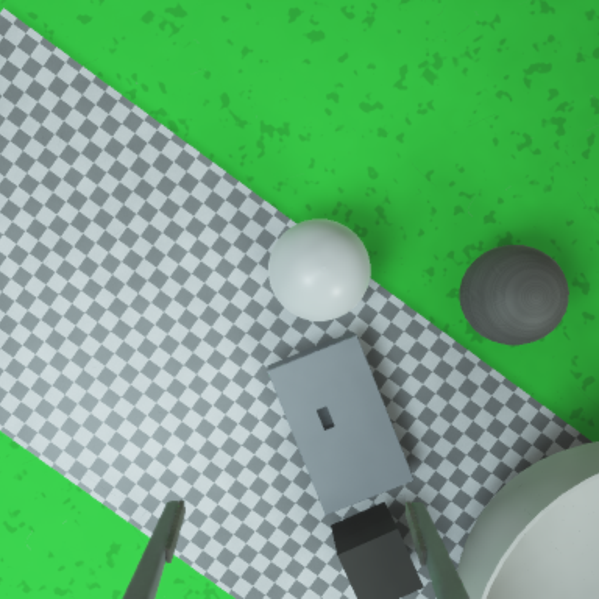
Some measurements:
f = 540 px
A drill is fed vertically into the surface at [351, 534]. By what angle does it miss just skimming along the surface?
Approximately 0 deg
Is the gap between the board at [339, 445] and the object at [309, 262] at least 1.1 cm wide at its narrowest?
Yes
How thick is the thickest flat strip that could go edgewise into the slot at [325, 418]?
Approximately 0.7 cm
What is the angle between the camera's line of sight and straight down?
Approximately 3 deg
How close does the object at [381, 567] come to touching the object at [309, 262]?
Approximately 12.1 cm
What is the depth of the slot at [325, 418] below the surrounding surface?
Approximately 0.8 cm
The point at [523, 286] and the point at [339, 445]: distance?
Approximately 13.4 cm
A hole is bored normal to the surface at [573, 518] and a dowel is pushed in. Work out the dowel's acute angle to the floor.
Approximately 90 deg
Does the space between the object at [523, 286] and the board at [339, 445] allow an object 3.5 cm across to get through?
Yes
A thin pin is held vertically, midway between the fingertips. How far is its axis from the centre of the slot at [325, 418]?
Approximately 2.5 cm
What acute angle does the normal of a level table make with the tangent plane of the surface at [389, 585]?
Approximately 90 deg
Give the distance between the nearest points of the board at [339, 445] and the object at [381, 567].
Approximately 1.4 cm
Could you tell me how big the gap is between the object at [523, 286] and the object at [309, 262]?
Approximately 5.4 cm
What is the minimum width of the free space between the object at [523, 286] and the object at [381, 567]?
Approximately 11.7 cm
